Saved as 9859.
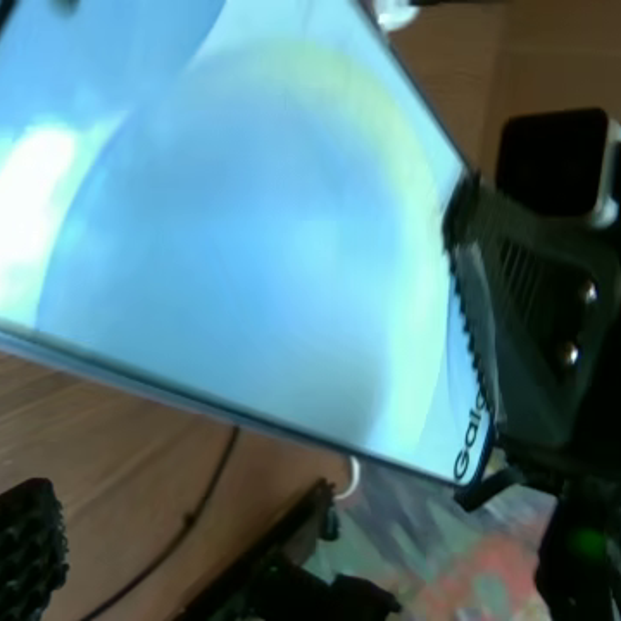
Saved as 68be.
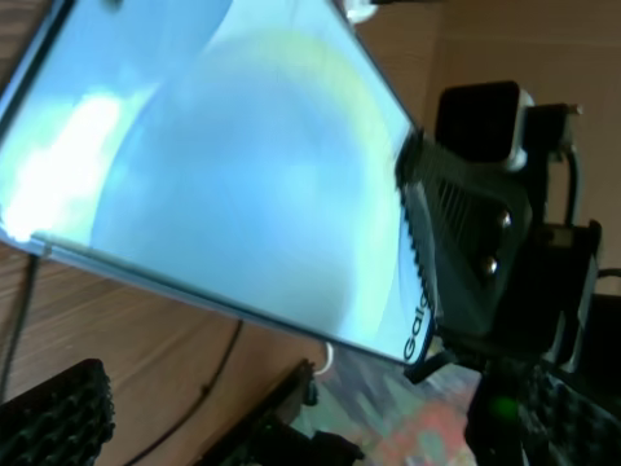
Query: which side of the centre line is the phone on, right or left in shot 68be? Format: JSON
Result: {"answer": "left"}
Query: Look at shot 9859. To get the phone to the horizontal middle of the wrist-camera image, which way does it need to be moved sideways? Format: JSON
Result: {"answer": "right"}
